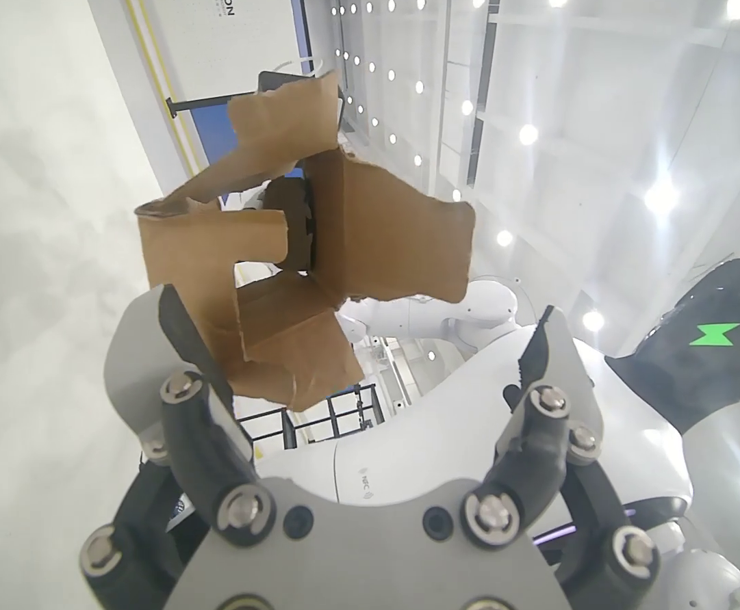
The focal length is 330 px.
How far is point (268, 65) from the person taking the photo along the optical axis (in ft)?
7.771

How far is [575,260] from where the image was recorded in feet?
14.046

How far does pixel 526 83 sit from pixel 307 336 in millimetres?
5330

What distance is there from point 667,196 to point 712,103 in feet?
3.003

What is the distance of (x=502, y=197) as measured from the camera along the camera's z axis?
5014mm

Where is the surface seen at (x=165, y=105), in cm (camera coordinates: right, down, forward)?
(-156.4, -152.1, 236.6)

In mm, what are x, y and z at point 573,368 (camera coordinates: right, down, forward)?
(59, 19, 94)

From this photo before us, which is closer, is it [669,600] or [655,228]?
[669,600]

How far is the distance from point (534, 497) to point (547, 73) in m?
5.190

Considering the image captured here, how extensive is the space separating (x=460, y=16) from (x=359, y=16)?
281.2 cm

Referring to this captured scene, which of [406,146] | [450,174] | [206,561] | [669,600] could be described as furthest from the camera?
[406,146]

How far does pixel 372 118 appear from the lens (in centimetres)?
711.6

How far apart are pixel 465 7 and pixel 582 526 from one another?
624.2 cm

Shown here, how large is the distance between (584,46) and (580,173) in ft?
4.552

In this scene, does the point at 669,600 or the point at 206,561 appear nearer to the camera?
the point at 206,561

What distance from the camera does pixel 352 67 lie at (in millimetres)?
6766

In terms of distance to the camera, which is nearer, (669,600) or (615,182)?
(669,600)

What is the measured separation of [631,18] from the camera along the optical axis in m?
2.847

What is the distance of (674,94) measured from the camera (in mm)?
2842

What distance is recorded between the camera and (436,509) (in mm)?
62

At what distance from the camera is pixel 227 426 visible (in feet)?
0.256

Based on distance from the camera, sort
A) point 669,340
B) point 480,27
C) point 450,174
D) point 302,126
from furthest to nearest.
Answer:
point 450,174 → point 480,27 → point 669,340 → point 302,126

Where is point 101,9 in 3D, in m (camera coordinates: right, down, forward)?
(-1.593, -1.749, 1.697)
